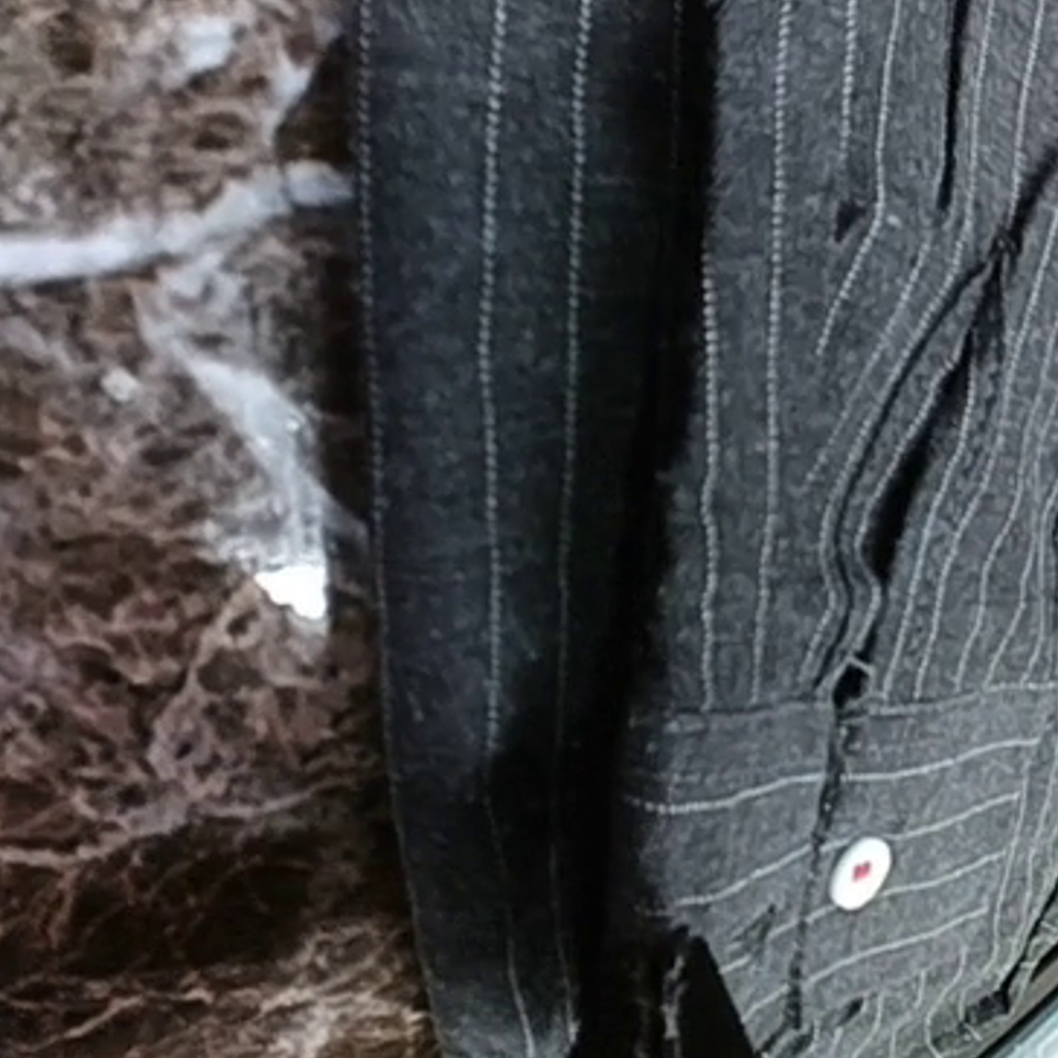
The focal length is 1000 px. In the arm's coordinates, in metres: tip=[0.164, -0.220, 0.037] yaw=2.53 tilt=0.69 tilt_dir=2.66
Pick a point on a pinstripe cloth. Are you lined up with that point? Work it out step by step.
Pinstripe cloth: at (975, 187)
Where the gripper would land if lowered straight down: (550, 880)
Error right in the image ≈ 0.066 m
Error up in the image ≈ 0.073 m
Image right, in the arm's axes = (cos(yaw), sin(yaw)) = (cos(2.53), sin(2.53)) = (-0.819, 0.574)
Image up, in the arm's axes = (-sin(yaw), cos(yaw)) = (-0.574, -0.819)
Move = error right × image right + error up × image up = 0.066 × (-0.819, 0.574) + 0.073 × (-0.574, -0.819) = (-0.096, -0.022) m
New position = tip + move = (0.164, -0.220) + (-0.096, -0.022) = (0.068, -0.242) m
Length of the move = √((-0.096)² + (-0.022)²) = 0.098 m
Lined up (within 0.02 m)? 0.098 ≥ 0.02, so no
